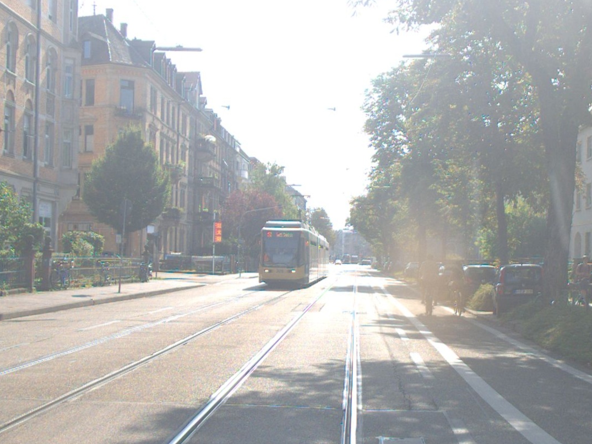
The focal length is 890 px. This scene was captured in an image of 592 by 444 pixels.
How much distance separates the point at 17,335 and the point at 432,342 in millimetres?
7957

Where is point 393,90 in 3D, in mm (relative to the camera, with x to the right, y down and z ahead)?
(6553, -8399, 59884)

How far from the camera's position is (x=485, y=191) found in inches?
1327

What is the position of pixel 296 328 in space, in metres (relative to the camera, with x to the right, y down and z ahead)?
(0.02, 2.29, 20.03)

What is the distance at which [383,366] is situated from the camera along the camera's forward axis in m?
12.8

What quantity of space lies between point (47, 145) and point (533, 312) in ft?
109

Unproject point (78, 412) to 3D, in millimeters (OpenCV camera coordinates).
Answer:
(-2150, 1796, 8835)

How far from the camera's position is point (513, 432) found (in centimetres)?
812

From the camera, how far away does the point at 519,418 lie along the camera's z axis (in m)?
8.82

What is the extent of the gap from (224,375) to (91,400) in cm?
256

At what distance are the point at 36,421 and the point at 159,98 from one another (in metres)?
69.5

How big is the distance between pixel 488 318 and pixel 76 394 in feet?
60.2

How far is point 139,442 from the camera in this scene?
7477 mm

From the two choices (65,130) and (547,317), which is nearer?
(547,317)

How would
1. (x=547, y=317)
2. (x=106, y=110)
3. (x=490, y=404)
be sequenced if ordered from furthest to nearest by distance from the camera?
(x=106, y=110) > (x=547, y=317) > (x=490, y=404)

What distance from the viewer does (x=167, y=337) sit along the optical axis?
1709 centimetres

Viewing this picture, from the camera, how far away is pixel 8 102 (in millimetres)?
44293

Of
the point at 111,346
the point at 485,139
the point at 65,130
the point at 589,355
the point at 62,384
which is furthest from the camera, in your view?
the point at 65,130

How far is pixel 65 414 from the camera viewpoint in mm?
8643

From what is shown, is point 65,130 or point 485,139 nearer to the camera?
point 485,139

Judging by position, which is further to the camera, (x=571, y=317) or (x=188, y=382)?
(x=571, y=317)

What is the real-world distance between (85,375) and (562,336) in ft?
30.3

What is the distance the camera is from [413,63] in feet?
107
